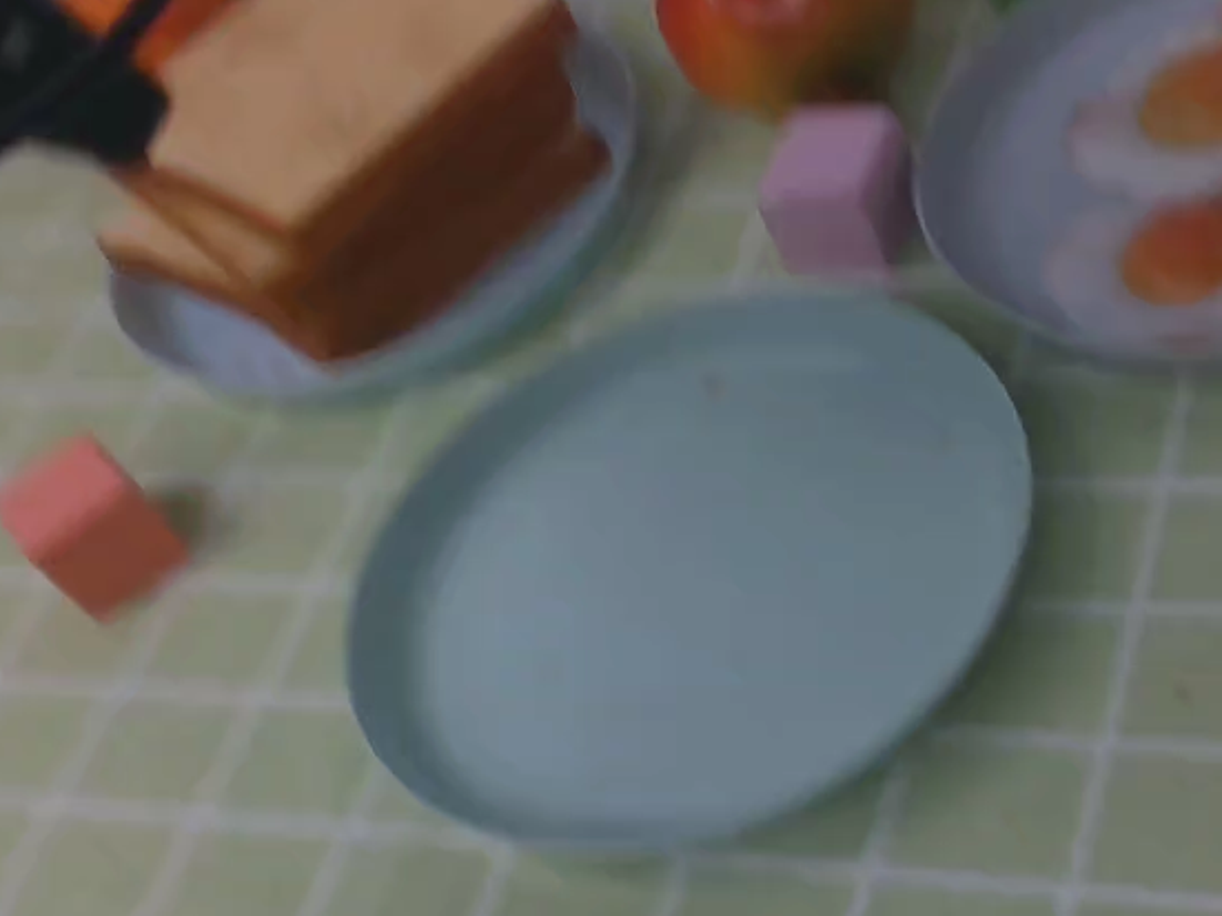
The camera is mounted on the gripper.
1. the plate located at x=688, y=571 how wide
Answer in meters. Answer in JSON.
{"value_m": 0.188}
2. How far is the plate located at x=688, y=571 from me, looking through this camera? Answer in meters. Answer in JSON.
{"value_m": 0.537}
